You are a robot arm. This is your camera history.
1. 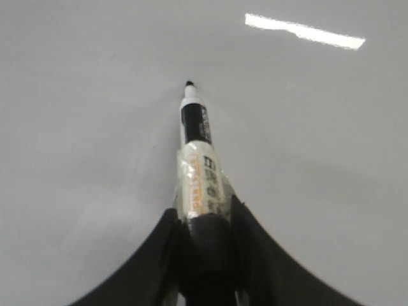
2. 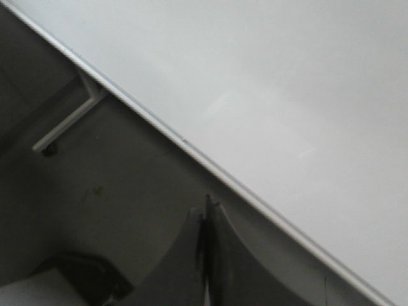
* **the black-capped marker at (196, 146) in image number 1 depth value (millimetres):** 136
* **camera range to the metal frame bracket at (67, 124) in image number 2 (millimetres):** 1128
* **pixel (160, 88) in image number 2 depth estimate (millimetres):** 465
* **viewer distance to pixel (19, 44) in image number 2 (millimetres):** 961
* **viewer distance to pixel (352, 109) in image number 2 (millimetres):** 325
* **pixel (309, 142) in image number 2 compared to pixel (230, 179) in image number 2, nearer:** pixel (309, 142) in image number 2
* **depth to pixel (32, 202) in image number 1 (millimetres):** 216
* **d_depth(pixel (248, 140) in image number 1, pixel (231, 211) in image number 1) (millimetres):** 88
